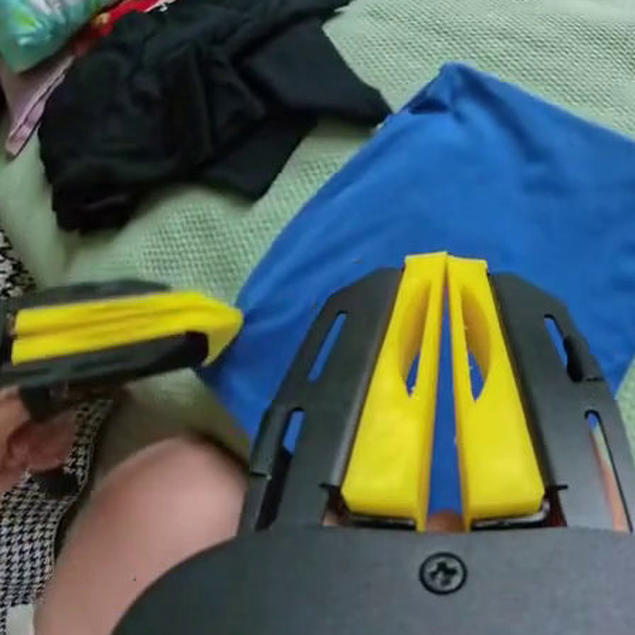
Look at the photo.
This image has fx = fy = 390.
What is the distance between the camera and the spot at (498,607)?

It's about 4.0 cm away.

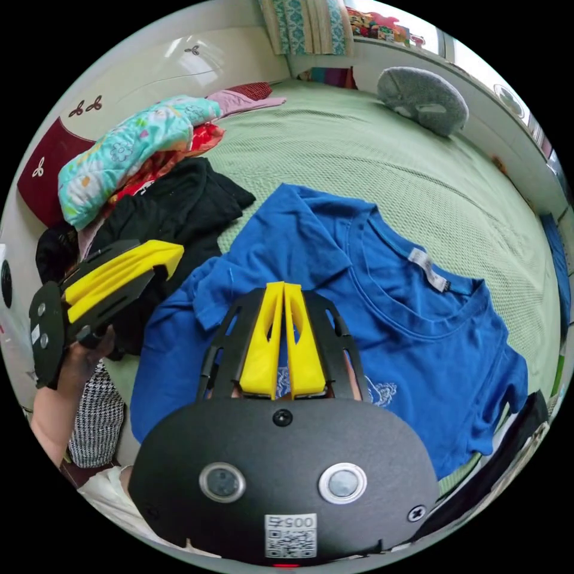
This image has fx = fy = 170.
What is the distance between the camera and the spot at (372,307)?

It's about 15.6 cm away.

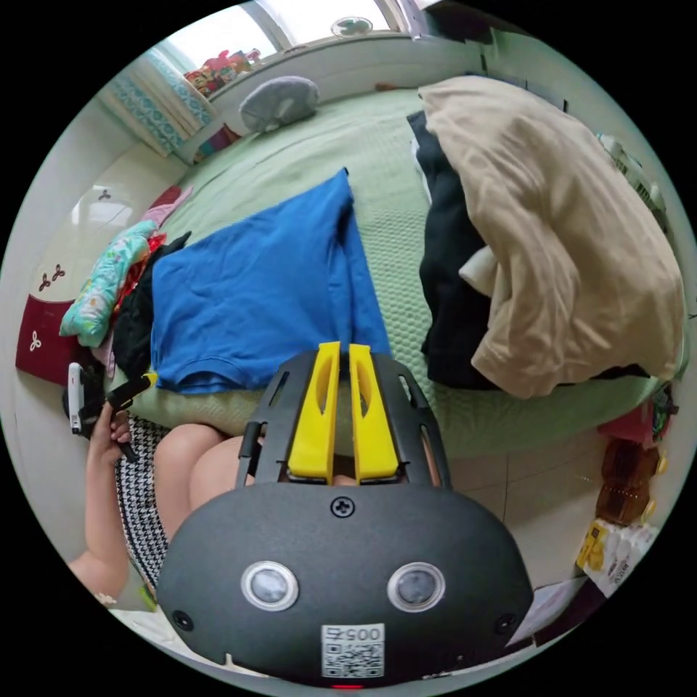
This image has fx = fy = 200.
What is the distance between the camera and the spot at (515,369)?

It's about 8.3 cm away.

